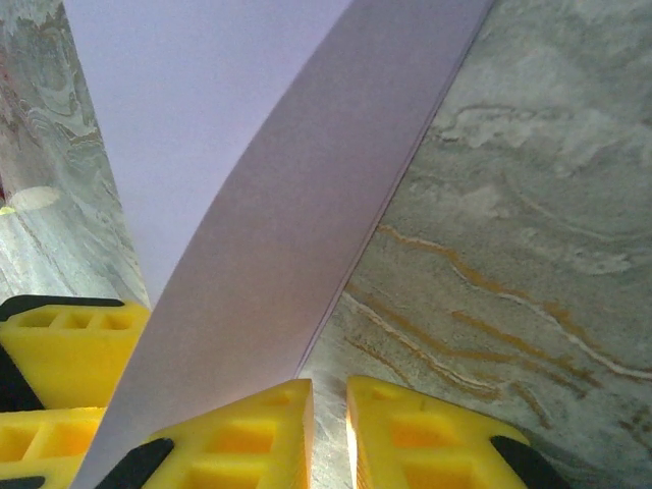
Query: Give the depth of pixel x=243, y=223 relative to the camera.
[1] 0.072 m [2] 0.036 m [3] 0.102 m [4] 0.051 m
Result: [1]
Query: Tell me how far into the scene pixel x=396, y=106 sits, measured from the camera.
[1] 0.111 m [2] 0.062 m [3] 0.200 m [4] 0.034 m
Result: [2]
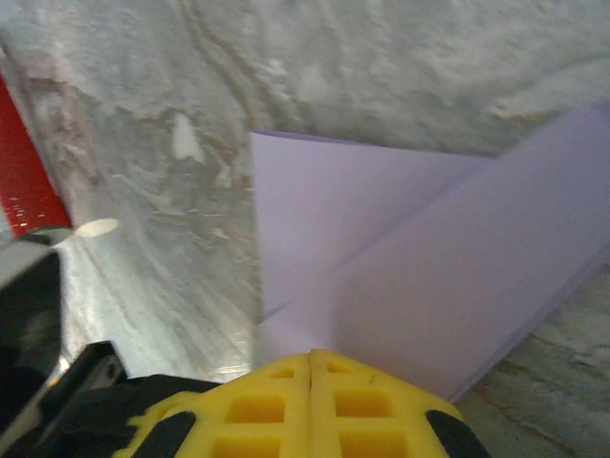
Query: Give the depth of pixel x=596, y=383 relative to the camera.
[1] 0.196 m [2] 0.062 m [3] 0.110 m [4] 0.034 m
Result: [2]
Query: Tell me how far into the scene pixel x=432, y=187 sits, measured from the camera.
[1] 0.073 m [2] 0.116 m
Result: [1]
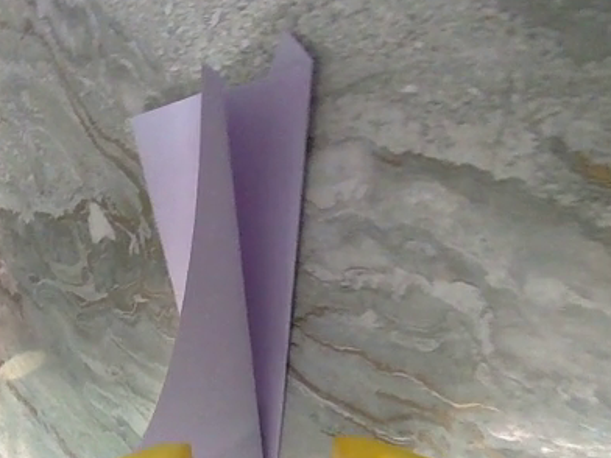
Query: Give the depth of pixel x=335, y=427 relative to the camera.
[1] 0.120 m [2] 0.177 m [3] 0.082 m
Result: [2]
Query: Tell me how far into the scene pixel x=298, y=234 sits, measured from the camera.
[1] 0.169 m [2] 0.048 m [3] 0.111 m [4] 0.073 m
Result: [1]
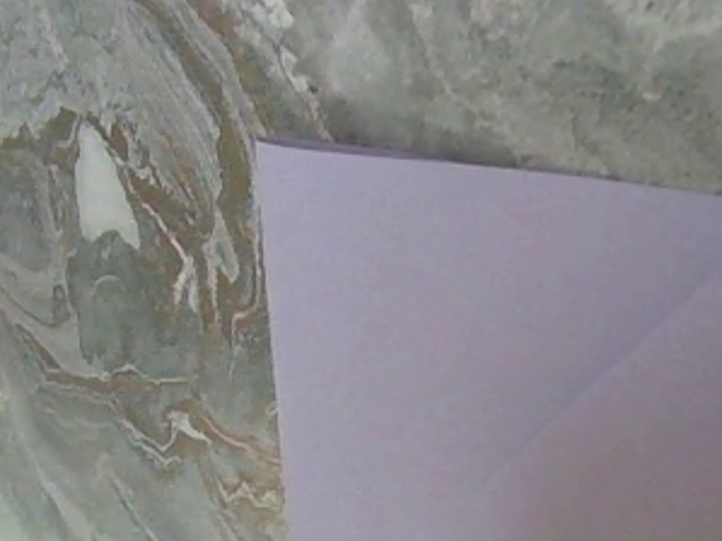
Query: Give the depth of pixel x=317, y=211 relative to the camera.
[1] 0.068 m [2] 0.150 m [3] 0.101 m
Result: [3]
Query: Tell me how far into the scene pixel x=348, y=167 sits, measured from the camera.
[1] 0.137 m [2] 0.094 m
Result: [2]
